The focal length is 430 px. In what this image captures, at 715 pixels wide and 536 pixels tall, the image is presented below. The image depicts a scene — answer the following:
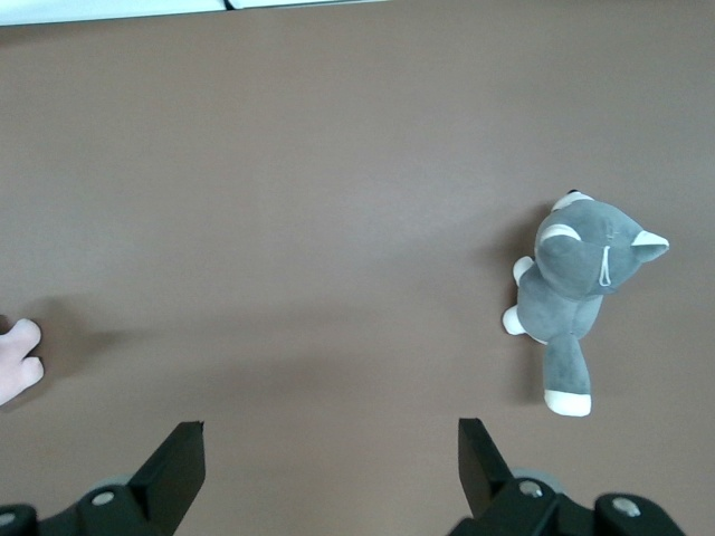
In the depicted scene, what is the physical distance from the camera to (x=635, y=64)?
0.596m

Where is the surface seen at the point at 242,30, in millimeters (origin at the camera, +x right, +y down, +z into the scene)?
(-164, -335, 601)

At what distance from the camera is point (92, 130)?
2.002ft

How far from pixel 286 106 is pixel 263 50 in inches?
3.33

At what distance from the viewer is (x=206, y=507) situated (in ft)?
2.091

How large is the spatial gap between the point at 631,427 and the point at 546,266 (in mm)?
320

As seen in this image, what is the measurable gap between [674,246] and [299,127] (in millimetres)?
555

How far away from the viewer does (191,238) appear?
0.616m

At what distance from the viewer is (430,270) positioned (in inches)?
24.20

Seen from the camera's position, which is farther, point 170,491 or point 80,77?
point 80,77

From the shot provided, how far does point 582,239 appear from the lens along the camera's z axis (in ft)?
1.519

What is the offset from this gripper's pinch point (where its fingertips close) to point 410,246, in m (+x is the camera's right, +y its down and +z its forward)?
(0.082, -0.093, 0.450)

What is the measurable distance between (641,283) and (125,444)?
0.787 m

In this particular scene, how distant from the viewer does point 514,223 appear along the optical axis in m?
0.610

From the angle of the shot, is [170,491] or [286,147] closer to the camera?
[170,491]

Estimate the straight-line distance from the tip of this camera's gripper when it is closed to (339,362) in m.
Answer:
0.466

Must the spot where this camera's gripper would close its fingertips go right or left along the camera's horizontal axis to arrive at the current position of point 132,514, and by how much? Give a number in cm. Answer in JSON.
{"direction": "left", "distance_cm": 4.1}

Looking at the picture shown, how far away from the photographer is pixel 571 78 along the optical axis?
23.54 inches

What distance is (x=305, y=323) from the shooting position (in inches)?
24.45

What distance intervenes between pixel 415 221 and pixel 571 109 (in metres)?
0.268

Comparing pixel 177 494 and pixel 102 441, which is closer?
pixel 177 494

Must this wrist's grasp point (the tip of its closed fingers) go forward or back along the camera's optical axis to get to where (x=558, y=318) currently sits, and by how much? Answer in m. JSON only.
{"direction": "forward", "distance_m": 0.367}

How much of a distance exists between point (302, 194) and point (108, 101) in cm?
30.6

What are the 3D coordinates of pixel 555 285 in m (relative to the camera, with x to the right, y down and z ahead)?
(0.230, 0.018, 0.507)

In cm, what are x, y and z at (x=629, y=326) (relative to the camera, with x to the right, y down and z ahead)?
(38.6, 8.2, 61.5)
